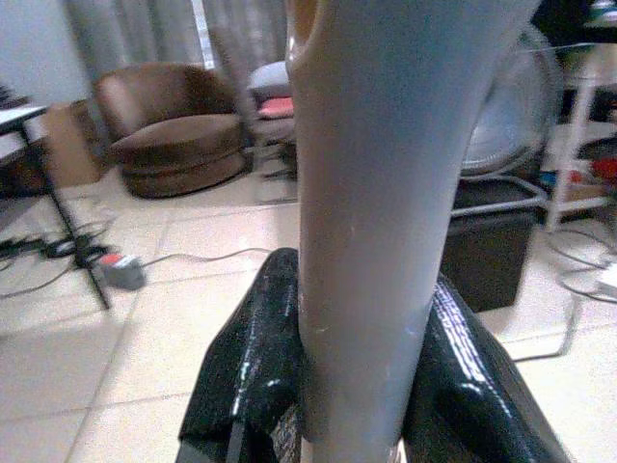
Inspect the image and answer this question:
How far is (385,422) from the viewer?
6.7 cm

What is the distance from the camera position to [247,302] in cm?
7.0

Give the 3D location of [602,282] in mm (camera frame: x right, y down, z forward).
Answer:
(840, 139, 1133)

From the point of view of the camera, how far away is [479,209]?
1.008 meters

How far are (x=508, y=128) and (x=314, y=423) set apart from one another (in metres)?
1.073

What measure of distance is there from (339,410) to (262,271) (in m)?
0.028

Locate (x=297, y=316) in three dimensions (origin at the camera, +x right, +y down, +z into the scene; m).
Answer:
(-0.002, 0.014, 0.066)

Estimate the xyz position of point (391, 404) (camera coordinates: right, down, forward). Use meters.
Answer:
(0.013, 0.028, 0.065)

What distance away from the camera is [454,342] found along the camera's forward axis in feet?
0.202

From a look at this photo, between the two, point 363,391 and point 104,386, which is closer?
point 363,391

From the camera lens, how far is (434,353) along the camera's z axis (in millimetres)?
62

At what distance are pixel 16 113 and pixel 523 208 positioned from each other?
1.309 metres

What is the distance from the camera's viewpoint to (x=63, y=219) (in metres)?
1.090

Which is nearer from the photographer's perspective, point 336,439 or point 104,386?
point 336,439

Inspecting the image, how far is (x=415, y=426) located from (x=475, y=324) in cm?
1.9

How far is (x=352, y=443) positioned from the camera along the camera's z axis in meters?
0.070

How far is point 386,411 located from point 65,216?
1241 millimetres

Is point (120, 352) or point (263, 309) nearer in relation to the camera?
point (263, 309)

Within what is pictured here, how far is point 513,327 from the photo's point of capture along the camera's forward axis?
3.444 feet

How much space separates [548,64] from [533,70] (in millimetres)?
37

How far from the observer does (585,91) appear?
1199 mm
